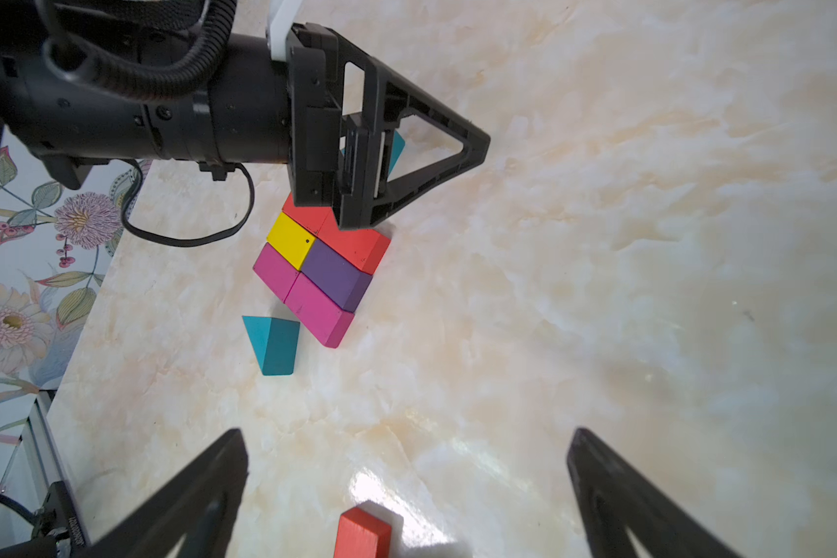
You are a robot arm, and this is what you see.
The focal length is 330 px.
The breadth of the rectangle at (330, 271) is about 1.2 inches.
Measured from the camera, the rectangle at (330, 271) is 10.2 inches away.
